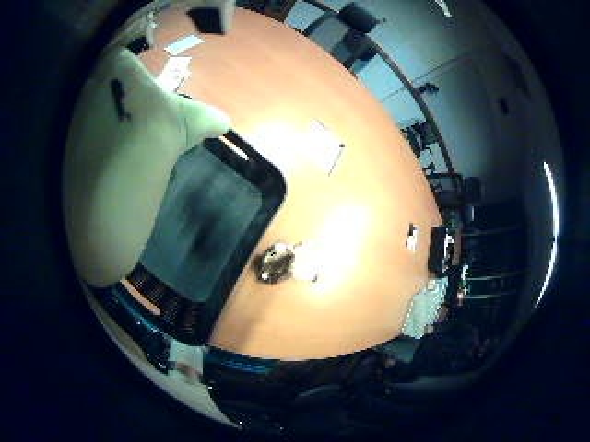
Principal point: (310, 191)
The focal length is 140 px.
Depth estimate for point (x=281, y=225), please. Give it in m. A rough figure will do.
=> 0.34 metres.
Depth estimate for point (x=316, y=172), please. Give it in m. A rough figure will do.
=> 0.43 metres.
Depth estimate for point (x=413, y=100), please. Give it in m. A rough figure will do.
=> 1.74 metres.
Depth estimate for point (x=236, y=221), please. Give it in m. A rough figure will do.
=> 0.29 metres.
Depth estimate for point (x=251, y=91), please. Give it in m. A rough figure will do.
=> 0.36 metres.
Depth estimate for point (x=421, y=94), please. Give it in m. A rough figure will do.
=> 1.58 metres.
